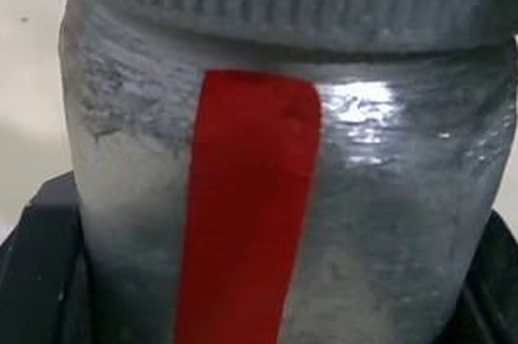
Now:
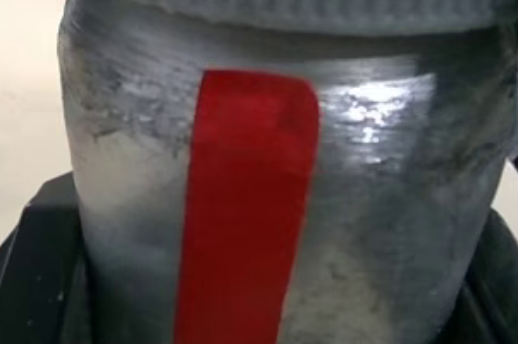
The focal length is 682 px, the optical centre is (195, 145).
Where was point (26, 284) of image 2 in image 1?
on the gripper
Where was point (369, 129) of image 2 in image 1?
moved
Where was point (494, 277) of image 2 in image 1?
on the gripper
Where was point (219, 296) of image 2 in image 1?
on the gripper
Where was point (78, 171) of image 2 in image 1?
on the gripper
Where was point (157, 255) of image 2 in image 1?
on the gripper
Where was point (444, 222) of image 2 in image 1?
on the gripper
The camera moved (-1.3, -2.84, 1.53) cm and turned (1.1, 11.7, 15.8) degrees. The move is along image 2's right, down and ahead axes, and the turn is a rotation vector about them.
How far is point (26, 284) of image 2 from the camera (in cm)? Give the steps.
In image 1: it moves with the camera, so can't triangulate
Depth by eye ≈ 6.6 cm
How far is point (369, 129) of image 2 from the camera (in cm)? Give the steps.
In image 1: it moved, so can't triangulate
Depth by eye ≈ 5.6 cm
